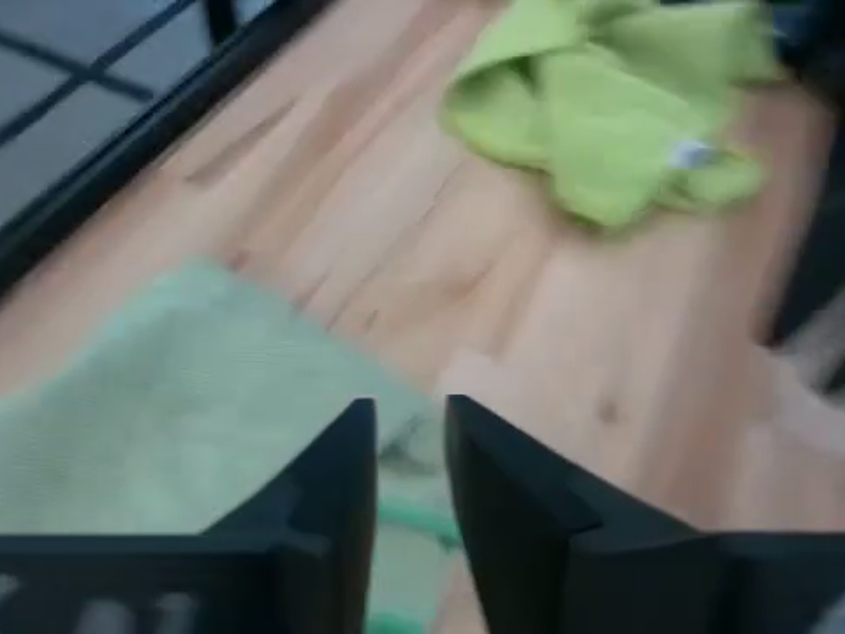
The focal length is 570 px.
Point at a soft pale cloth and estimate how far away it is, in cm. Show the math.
Pixel: (590, 97)
Endpoints: (442, 113), (729, 113)
Size in pixels = 729 − 442 = 287 px
Real size ≈ 18.1 cm
Depth = focal length × real size ÷ size in pixels = 570 × 18.1 ÷ 287 = 35.9 cm
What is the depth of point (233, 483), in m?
0.24
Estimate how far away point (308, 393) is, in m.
0.27
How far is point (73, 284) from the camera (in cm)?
30.8
